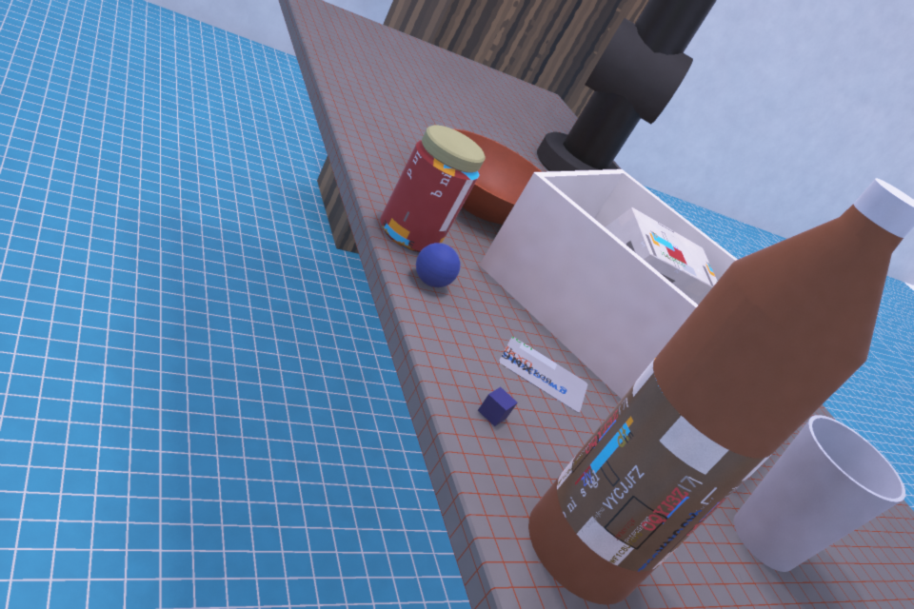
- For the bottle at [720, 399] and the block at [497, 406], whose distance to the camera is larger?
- The block
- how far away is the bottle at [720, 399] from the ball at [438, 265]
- Around 33.9 centimetres
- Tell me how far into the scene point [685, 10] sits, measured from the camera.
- Around 103.9 centimetres
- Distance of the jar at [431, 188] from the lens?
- Around 71.6 centimetres
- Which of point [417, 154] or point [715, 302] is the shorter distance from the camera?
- Point [715, 302]
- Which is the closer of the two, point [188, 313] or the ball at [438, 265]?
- The ball at [438, 265]
